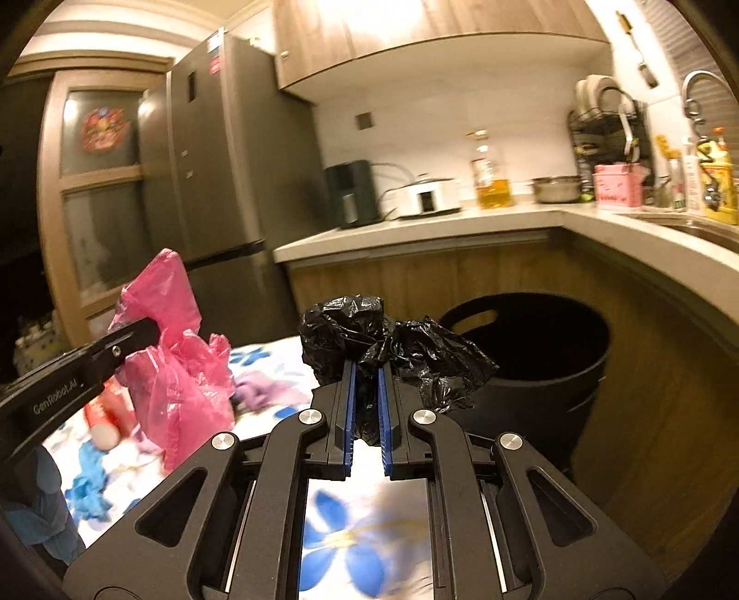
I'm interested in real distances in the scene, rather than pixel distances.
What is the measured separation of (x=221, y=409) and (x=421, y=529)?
0.17 meters

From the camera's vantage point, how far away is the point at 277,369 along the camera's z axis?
18.05 inches

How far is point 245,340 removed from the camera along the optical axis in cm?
105.6

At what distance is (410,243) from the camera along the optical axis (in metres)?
0.86

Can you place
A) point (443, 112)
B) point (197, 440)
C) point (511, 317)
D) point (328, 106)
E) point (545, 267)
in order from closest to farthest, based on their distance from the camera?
point (197, 440)
point (511, 317)
point (545, 267)
point (443, 112)
point (328, 106)

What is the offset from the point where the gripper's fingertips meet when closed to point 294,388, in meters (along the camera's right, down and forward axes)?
(-0.101, 0.096, 0.241)

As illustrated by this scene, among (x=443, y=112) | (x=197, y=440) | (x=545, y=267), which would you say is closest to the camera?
(x=197, y=440)

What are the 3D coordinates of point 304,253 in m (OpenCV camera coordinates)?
(-0.215, -0.142, 0.967)

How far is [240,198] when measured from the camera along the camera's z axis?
2.785 ft

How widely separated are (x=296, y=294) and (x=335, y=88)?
40.83 inches

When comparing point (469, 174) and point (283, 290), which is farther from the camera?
point (469, 174)

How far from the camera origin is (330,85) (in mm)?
1075

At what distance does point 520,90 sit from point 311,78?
3.258 feet

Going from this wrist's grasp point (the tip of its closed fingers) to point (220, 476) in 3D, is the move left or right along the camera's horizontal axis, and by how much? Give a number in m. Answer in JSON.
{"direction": "left", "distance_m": 0.037}

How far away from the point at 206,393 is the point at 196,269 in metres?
1.10

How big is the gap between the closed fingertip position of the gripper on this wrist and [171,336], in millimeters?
117

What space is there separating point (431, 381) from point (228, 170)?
97.8 cm

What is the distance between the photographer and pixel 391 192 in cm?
112.9

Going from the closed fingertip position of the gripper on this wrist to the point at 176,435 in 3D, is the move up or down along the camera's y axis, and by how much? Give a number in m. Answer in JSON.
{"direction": "down", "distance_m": 0.041}

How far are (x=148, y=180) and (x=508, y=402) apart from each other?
1.57 metres

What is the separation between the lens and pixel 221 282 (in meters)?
0.99

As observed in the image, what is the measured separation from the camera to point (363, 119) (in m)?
1.26

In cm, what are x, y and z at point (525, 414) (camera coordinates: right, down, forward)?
(13.9, 10.5, 20.0)

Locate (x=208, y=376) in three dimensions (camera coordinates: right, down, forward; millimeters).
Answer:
(-94, 50, 145)

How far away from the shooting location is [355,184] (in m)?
1.17

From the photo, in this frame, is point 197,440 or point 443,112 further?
point 443,112

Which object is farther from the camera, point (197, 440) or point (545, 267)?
point (545, 267)
